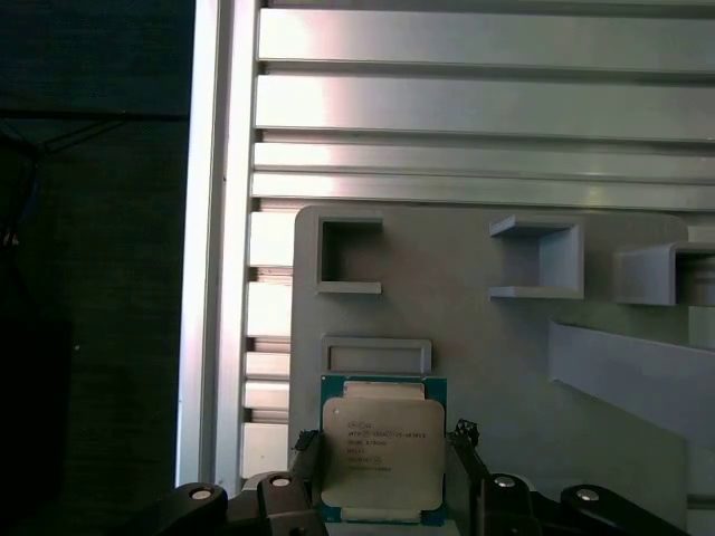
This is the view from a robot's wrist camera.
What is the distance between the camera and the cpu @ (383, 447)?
152 millimeters

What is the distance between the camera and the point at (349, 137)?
255 millimeters

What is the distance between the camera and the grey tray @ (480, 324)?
242 millimeters

